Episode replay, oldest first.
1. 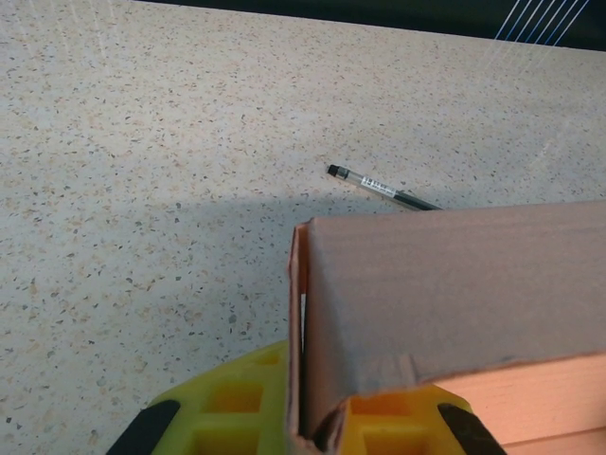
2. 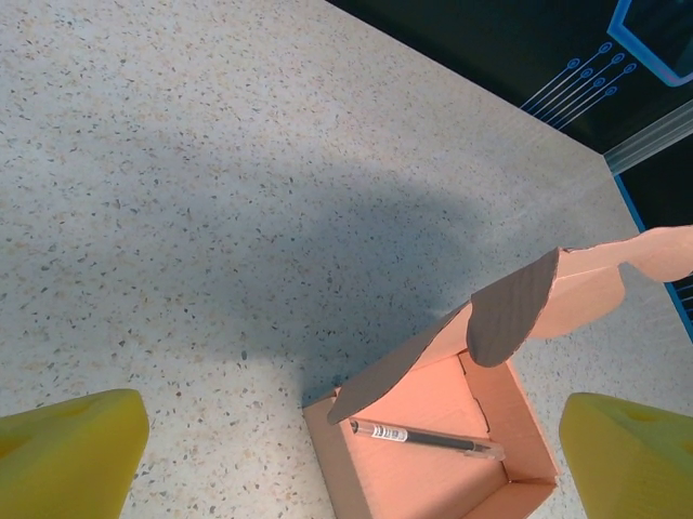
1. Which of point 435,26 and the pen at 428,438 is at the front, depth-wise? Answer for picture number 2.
The pen at 428,438.
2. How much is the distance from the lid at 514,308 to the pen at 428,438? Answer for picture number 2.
18.7 centimeters.
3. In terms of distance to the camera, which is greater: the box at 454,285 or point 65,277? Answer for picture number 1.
Point 65,277.
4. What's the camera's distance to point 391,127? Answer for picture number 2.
43.3 centimeters.
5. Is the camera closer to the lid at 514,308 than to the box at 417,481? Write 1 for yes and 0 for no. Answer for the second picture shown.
1
